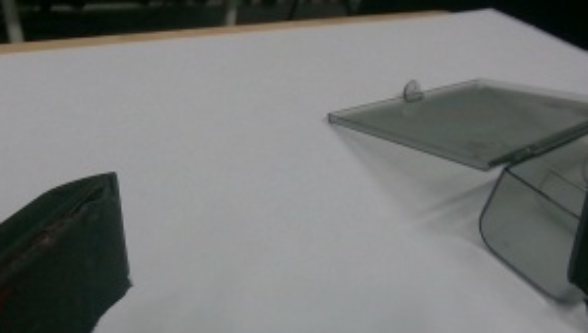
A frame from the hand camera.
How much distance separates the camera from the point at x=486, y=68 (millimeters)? 452 mm.
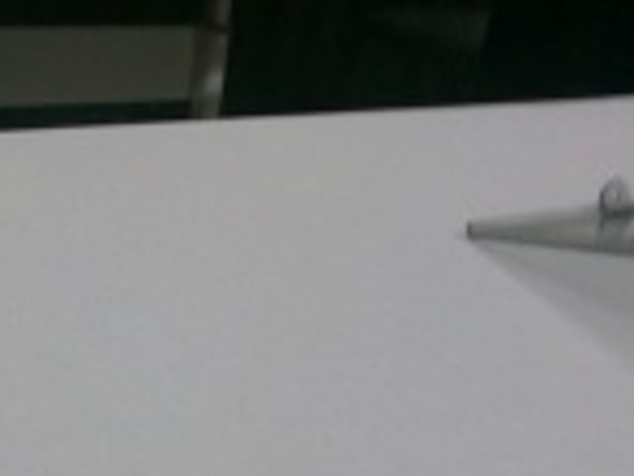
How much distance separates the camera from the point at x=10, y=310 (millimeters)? 271 mm.
